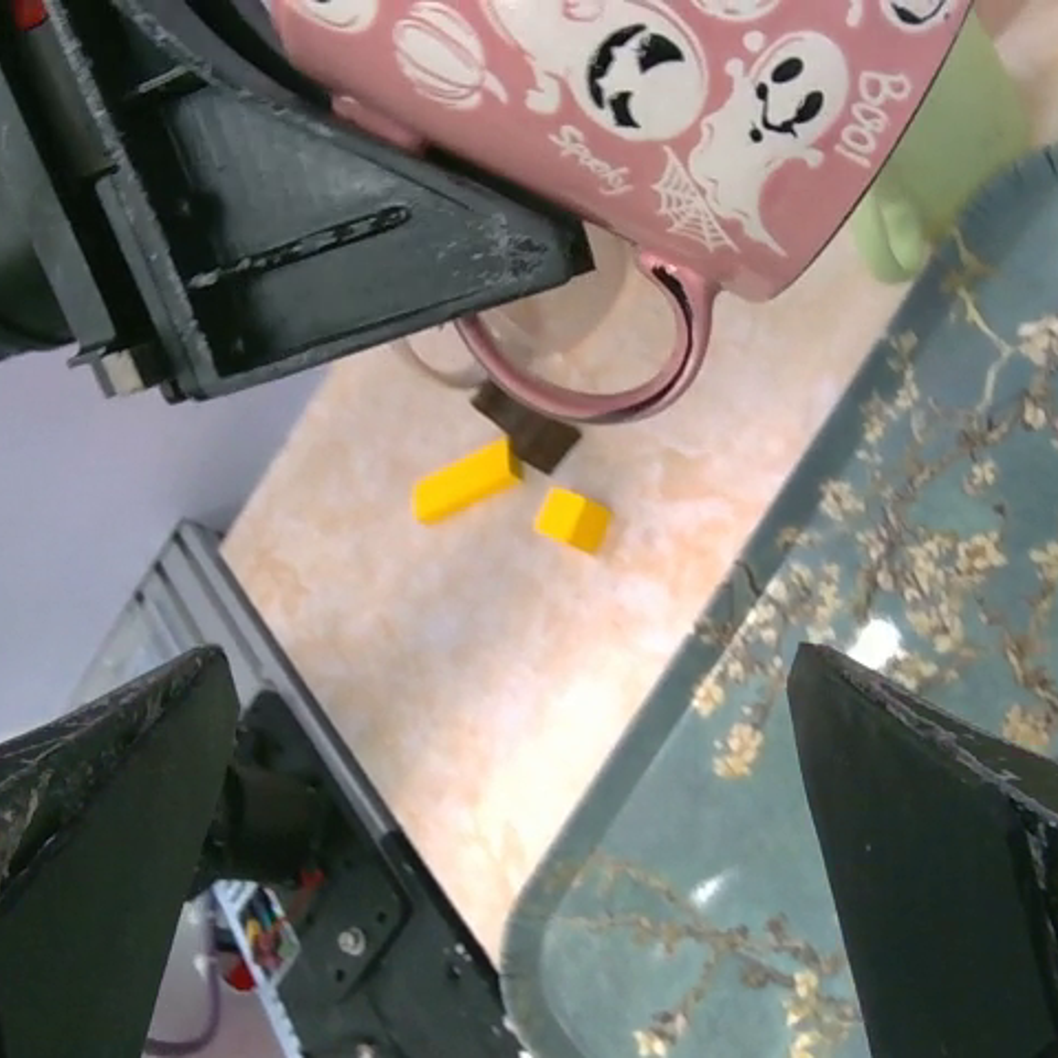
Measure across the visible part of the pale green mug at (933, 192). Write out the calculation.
Physical size ≈ 9.6 cm
Opposite edges: (882, 281), (1006, 70)
Size in pixels = √((1006 - 882)² + (281 - 70)²) = 245 px
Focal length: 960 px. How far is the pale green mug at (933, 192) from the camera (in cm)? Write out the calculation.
Depth = focal length · physical size / size in pixels = 960 · 9.6 / 245 = 37.6 cm
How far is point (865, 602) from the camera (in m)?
0.390
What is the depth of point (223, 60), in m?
0.181
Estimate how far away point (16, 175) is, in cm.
18.8
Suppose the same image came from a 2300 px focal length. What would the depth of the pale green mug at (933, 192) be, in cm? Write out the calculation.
Depth = focal length · physical size / size in pixels = 2300 · 9.6 / 245 = 90.1 cm
